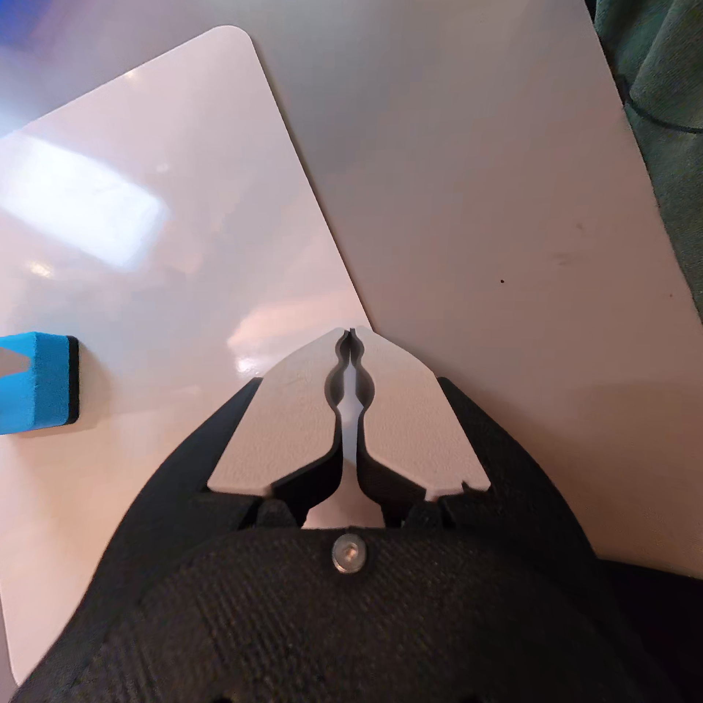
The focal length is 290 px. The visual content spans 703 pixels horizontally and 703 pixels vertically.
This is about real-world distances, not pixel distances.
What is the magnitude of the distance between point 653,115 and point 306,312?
18.7 cm

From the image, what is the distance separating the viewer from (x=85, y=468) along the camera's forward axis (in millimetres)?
158

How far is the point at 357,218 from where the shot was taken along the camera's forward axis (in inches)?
6.19

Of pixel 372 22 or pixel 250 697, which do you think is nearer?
pixel 250 697

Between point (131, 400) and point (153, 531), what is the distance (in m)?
0.132

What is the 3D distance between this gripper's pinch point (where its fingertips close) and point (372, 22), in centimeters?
18.4

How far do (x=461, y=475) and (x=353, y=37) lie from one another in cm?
23.7

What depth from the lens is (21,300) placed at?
0.176 metres

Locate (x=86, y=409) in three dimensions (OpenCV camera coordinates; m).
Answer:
(-0.146, 0.032, 0.162)

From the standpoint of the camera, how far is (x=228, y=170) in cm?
17.0

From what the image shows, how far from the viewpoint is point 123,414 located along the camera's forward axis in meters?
0.159

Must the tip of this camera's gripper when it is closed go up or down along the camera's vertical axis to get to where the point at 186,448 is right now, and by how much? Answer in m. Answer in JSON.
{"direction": "down", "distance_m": 0.032}

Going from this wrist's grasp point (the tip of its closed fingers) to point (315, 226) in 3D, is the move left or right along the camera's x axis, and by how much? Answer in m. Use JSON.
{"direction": "left", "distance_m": 0.019}

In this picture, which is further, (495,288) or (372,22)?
(372,22)

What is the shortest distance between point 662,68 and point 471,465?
195 mm

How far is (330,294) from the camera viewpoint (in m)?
0.154

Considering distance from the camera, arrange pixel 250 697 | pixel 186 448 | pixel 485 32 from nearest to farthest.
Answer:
1. pixel 250 697
2. pixel 186 448
3. pixel 485 32

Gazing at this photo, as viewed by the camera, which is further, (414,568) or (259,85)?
(259,85)

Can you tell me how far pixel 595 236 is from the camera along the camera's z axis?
141mm

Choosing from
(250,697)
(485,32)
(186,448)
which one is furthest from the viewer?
(485,32)

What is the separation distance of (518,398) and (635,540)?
7.2cm

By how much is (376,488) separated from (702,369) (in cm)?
15.9

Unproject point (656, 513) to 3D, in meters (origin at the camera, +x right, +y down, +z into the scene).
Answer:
(0.128, 0.068, 0.124)

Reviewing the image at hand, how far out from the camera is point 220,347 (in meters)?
0.157

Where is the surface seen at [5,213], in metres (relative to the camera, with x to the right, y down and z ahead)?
(-0.219, -0.087, 0.186)

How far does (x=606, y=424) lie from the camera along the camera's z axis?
130 millimetres

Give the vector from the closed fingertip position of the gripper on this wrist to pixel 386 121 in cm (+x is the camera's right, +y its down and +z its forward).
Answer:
(1.9, -11.8, 1.8)
